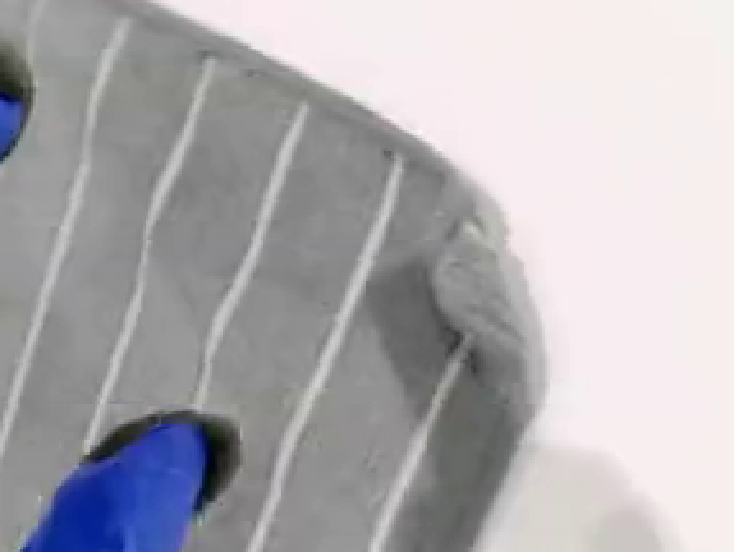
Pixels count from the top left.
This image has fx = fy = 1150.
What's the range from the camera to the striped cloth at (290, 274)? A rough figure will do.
23 cm
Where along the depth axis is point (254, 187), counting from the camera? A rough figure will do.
24 cm
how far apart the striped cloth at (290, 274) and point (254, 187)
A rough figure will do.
2 cm
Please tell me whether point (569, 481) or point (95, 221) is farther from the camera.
Point (95, 221)
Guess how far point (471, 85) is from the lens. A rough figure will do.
22 cm
